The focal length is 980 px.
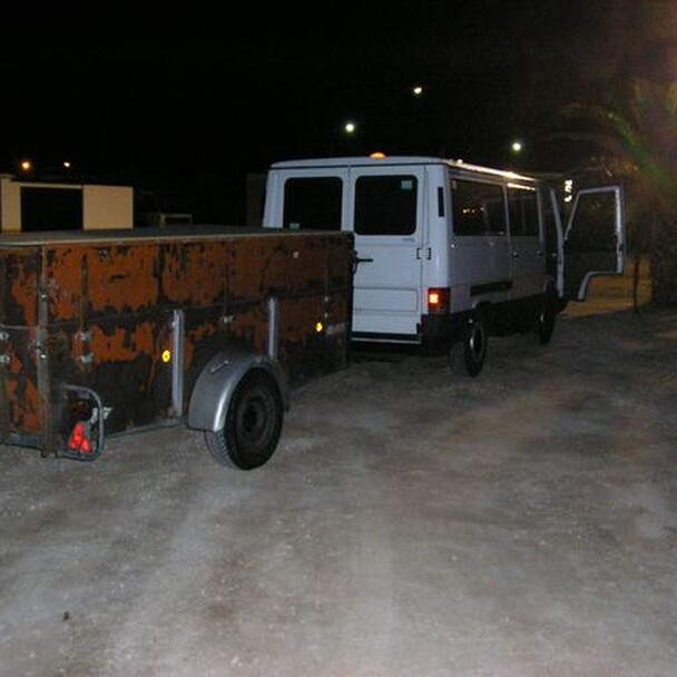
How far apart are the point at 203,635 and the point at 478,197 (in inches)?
285

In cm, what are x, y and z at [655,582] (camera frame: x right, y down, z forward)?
(164, 127, 508)

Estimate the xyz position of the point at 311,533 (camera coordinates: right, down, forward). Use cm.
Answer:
(-16, 115, 577)

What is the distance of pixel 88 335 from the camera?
5.75m

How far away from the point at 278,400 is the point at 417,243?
3.12 m

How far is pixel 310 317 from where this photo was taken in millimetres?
8102

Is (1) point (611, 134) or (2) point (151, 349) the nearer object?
(2) point (151, 349)

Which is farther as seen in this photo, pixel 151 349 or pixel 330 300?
pixel 330 300

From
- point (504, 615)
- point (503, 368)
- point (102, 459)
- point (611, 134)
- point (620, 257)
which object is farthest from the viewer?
point (611, 134)

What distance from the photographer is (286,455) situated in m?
7.55

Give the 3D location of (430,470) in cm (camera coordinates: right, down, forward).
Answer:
(68, 98, 725)

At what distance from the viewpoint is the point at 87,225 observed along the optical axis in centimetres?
3103

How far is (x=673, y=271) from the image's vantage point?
19594 millimetres

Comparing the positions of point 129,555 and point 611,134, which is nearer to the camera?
point 129,555

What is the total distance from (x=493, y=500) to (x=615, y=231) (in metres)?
8.95

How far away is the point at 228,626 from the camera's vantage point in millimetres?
4461

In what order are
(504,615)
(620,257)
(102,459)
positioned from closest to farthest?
(504,615) < (102,459) < (620,257)

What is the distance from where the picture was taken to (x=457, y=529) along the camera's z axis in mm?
5902

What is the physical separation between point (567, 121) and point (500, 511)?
737 inches

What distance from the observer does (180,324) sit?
645 centimetres

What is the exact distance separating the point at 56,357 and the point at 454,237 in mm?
5298

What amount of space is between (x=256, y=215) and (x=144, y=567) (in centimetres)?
3232

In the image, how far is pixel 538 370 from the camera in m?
12.0
